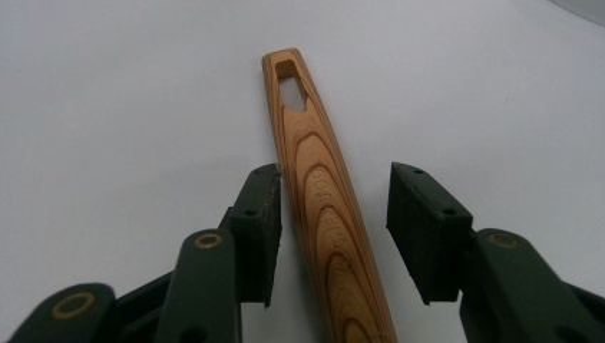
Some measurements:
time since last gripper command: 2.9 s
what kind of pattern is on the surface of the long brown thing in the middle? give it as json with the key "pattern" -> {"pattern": "curved, nested wood grain lines"}
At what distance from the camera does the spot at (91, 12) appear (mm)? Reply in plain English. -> Approximately 132 mm.
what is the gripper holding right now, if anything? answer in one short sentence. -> it isn't holding anything right now.
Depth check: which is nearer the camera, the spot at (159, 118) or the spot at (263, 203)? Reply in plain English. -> The nearer one is the spot at (263, 203).
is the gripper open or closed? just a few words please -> it's open
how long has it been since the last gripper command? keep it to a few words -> 2.9 seconds
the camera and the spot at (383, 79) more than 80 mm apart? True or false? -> True
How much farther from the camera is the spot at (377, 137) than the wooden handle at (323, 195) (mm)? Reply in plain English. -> It's 23 mm deeper.
